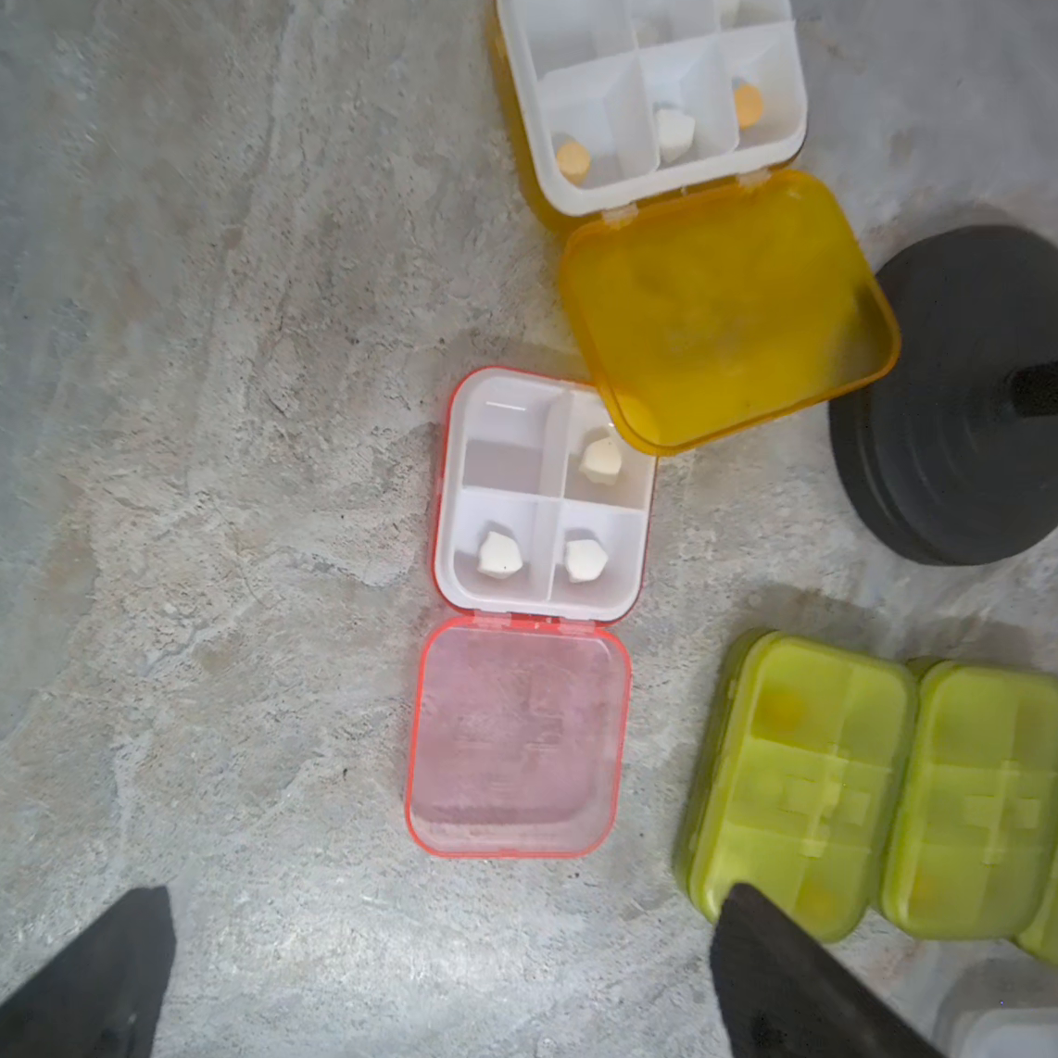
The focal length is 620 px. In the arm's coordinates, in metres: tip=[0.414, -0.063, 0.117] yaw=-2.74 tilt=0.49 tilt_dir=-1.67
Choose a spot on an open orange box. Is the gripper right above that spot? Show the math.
Open orange box: pixel (651, 78)
Spot straight below the gripper: (362, 717)
Error right in the picture ≈ 0.081 m
Error up in the picture ≈ 0.174 m
Picture right, in the arm's axes = (cos(yaw), sin(yaw)) = (cos(-2.74), sin(-2.74)) = (-0.920, -0.391)
Picture up, in the arm's axes = (-sin(yaw), cos(yaw)) = (0.391, -0.920)
Move = error right * picture right + error up * picture up = 0.081 * (-0.920, -0.391) + 0.174 * (0.391, -0.920) = (-0.006, -0.192) m
Target = tip + move = (0.414, -0.063) + (-0.006, -0.192) = (0.408, -0.255) m
Distance to move = sqrt((-0.006)^2 + (-0.192)^2) = 0.192 m
Lined up (within 0.02 m)? 0.192 >= 0.02, so no
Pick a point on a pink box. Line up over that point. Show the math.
Pink box: pixel (546, 490)
Spot straight below the gripper: (362, 717)
Error right in the picture ≈ 0.056 m
Error up in the picture ≈ 0.064 m
Picture right, in the arm's axes = (cos(yaw), sin(yaw)) = (cos(-2.74), sin(-2.74)) = (-0.920, -0.391)
Picture up, in the arm's axes = (-sin(yaw), cos(yaw)) = (0.391, -0.920)
Move = error right * picture right + error up * picture up = 0.056 * (-0.920, -0.391) + 0.064 * (0.391, -0.920) = (-0.026, -0.081) m
Target = tip + move = (0.414, -0.063) + (-0.026, -0.081) = (0.388, -0.144) m
Distance to move = sqrt((-0.026)^2 + (-0.081)^2) = 0.085 m
Already lined up (within 0.02 m)? 0.085 >= 0.02, so no
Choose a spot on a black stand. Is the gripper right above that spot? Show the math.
Black stand: pixel (973, 395)
Spot straight below the gripper: (362, 717)
Error right in the picture ≈ 0.208 m
Error up in the picture ≈ 0.096 m
Picture right, in the arm's axes = (cos(yaw), sin(yaw)) = (cos(-2.74), sin(-2.74)) = (-0.920, -0.391)
Picture up, in the arm's axes = (-sin(yaw), cos(yaw)) = (0.391, -0.920)
Move = error right * picture right + error up * picture up = 0.208 * (-0.920, -0.391) + 0.096 * (0.391, -0.920) = (-0.154, -0.170) m
Target = tip + move = (0.414, -0.063) + (-0.154, -0.170) = (0.260, -0.233) m
Distance to move = sqrt((-0.154)^2 + (-0.170)^2) = 0.229 m
Lined up (within 0.02 m)? 0.229 >= 0.02, so no
